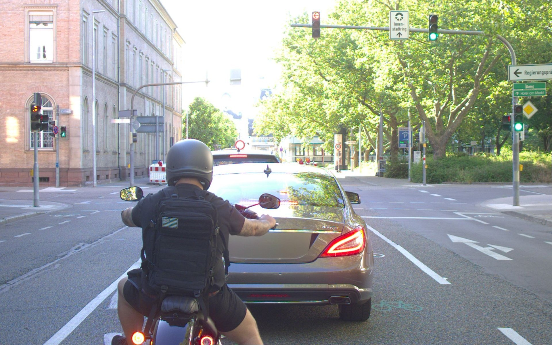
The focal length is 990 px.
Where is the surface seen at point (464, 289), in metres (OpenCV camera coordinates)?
(2.20, 1.38, 11.40)

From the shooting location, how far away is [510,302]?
10506 millimetres

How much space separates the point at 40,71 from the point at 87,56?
95.4 inches

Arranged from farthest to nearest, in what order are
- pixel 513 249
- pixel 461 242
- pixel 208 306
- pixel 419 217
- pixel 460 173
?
pixel 460 173, pixel 419 217, pixel 461 242, pixel 513 249, pixel 208 306

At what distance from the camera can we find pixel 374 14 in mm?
52668

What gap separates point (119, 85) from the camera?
2263 inches

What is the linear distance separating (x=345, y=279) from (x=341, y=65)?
63521 mm

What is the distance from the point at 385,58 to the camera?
192 feet

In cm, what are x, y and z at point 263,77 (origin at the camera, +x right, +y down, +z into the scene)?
(-58, -480, 5178)

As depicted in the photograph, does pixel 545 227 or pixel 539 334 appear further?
pixel 545 227

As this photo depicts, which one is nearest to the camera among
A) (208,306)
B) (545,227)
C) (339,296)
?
(208,306)

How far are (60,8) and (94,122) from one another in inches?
240

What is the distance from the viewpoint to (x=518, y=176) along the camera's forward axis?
51861 mm

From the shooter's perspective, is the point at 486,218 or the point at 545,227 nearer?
the point at 545,227

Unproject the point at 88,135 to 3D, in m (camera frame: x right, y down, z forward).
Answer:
(-9.13, -1.65, 48.32)

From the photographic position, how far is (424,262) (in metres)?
14.2

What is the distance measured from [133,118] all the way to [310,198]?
52.7 m

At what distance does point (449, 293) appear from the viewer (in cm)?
1101

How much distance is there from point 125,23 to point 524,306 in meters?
51.9

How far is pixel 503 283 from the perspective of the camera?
12.0 m

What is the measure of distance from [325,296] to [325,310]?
0.14 meters

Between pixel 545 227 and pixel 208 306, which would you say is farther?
pixel 545 227

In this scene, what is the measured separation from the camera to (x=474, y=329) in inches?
346
